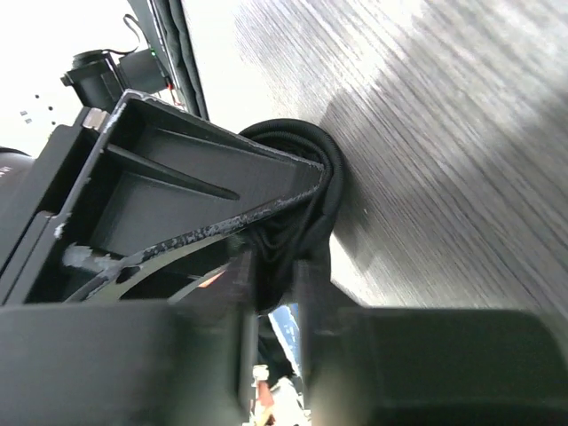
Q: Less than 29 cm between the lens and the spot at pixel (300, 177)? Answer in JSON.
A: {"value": true}
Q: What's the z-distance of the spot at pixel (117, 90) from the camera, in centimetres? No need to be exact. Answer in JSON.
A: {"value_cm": 48}
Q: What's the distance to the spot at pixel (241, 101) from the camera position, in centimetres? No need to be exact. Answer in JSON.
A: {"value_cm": 24}
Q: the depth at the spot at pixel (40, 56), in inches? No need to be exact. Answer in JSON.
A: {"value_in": 29}
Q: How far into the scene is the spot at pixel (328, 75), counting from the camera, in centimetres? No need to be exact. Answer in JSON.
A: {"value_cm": 12}
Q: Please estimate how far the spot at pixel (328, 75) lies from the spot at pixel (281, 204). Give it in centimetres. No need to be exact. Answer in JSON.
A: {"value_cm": 5}
